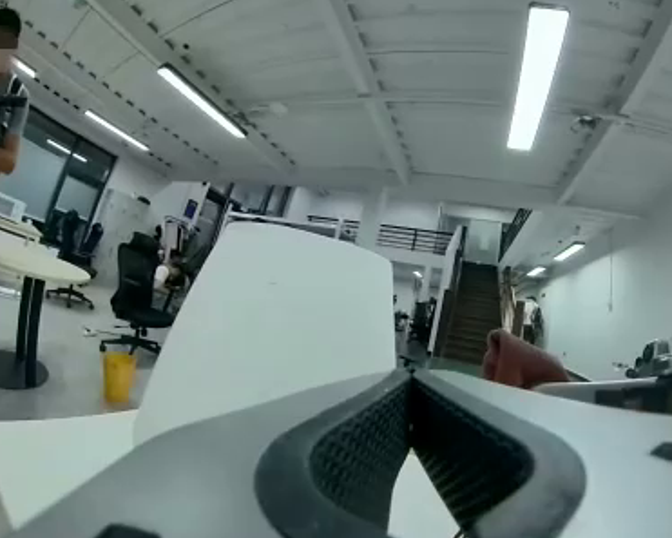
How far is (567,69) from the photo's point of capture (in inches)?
44.71

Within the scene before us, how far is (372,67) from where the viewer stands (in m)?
1.885

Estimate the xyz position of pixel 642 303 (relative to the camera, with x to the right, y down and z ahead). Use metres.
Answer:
(3.340, 0.502, 1.871)

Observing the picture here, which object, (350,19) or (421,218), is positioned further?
(421,218)

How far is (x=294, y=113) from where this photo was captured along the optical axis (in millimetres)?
2848

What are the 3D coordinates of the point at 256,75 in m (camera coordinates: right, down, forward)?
(-0.880, -1.878, 2.377)

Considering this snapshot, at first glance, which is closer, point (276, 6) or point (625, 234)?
point (276, 6)

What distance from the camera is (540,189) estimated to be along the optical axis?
2568 millimetres

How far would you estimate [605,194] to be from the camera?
6.800 feet

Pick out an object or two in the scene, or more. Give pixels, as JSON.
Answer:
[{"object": "shade", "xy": [285, 321]}]

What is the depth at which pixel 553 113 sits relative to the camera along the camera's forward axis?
1.550 m

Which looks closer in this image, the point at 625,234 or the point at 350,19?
the point at 350,19

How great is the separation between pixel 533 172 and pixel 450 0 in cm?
212.9

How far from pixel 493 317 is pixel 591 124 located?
399.7 cm

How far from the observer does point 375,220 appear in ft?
11.506

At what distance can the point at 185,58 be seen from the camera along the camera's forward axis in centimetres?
232.1

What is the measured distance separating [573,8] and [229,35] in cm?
261.5

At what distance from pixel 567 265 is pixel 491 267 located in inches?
58.14
